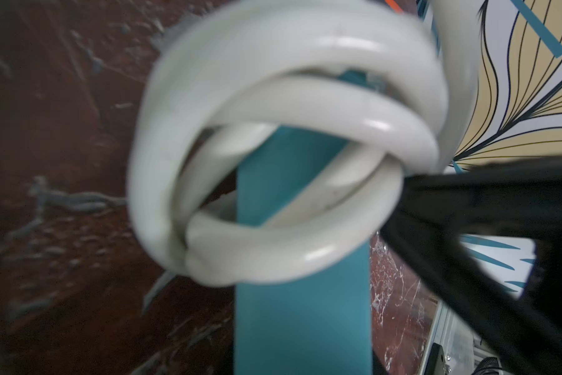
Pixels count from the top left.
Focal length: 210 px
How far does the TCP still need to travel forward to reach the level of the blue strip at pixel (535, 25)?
~27cm
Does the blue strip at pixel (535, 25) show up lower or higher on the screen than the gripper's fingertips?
Higher
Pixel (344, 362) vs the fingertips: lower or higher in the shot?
Lower
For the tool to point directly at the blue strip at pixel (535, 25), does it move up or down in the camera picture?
Up
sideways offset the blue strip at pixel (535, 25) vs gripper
31cm to the right
